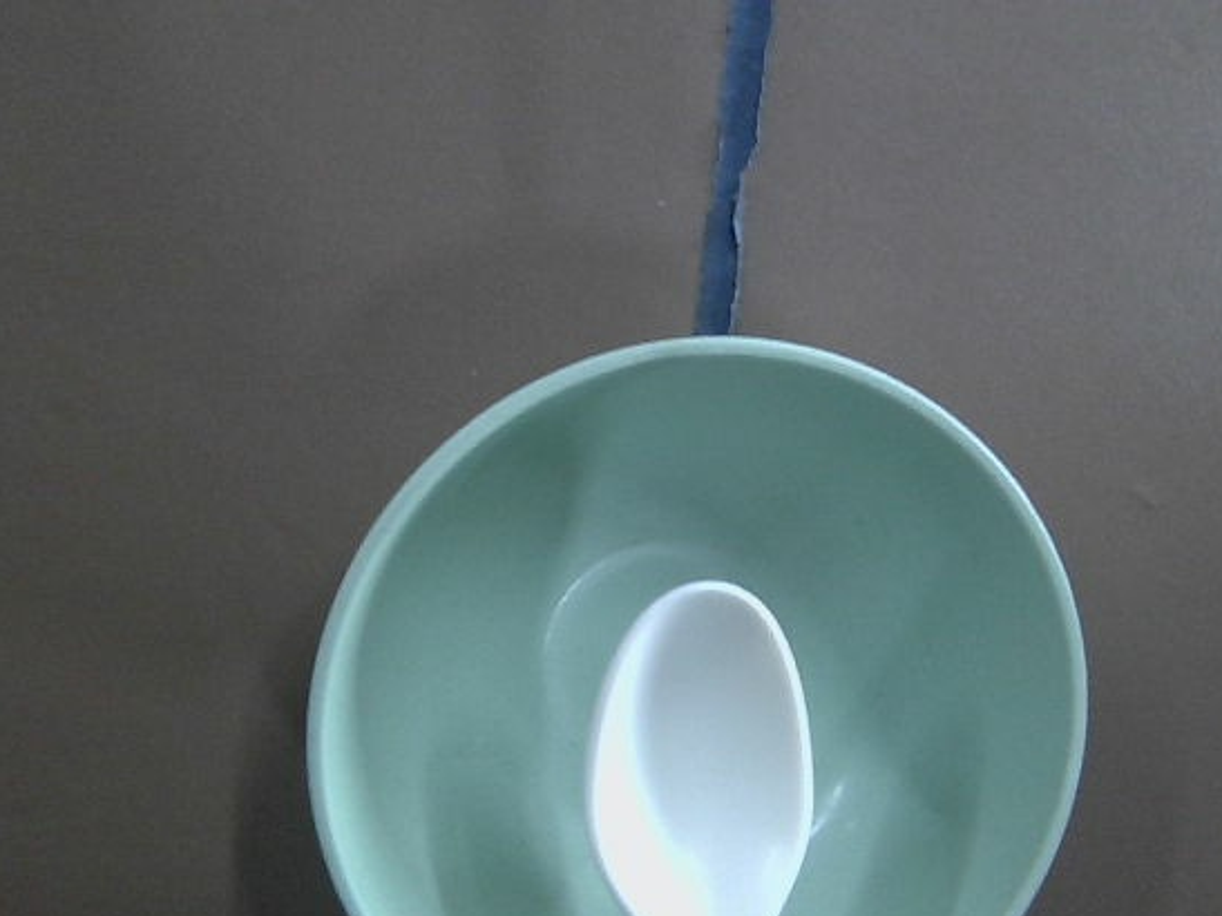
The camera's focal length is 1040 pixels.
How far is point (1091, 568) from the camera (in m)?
0.24
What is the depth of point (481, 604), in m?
0.21
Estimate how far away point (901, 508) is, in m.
0.20
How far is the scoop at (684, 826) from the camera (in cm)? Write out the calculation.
Real size ≈ 3.5 cm
Endpoints: (588, 826), (809, 826)
Size in pixels = 809 - 588 = 221 px
Distance from the camera = focal length * real size / size in pixels = 1040 * 3.5 / 221 = 16.5 cm
